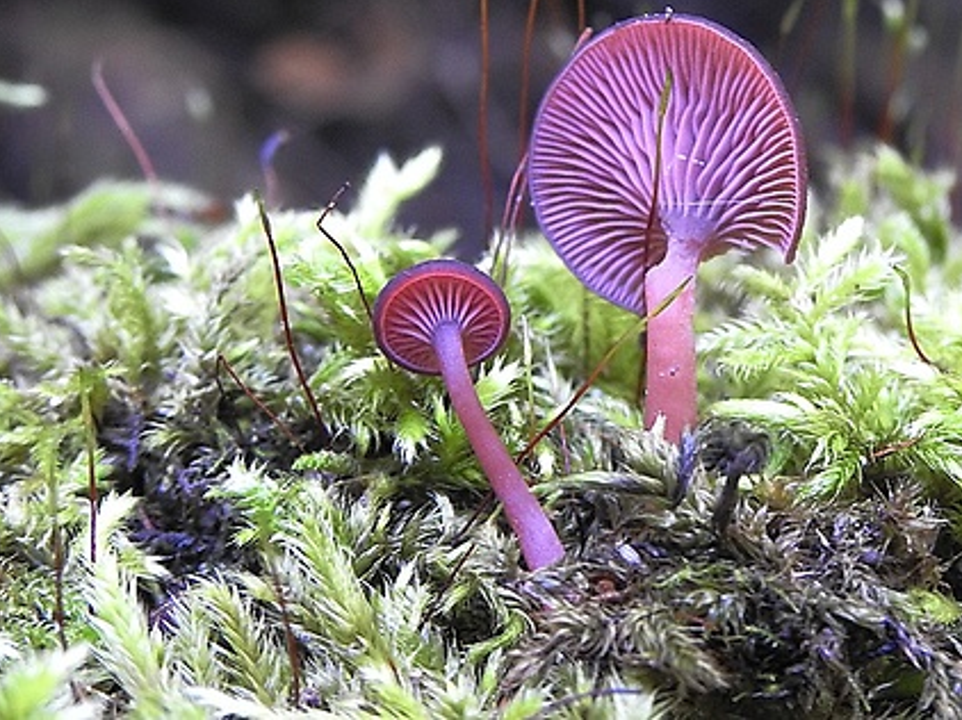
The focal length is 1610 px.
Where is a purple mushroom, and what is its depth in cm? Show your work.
Location: (664, 178)
Opposite edges: (669, 14), (669, 438)
Span in pixels = 438 - 14 = 424 px
True span ≈ 2.5 cm
Distance from the camera = focal length × true span / span in pixels = 1610 × 2.5 / 424 = 9.5 cm
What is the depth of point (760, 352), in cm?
9.7
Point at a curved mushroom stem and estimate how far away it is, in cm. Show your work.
Location: (495, 454)
Opposite edges: (436, 329), (548, 563)
Span in pixels = √((548 - 436)² + (563 - 329)²) = 259 px
True span ≈ 1.4 cm
Distance from the camera = focal length × true span / span in pixels = 1610 × 1.4 / 259 = 8.7 cm
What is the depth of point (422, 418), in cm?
9.4
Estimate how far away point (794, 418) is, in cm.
9.3
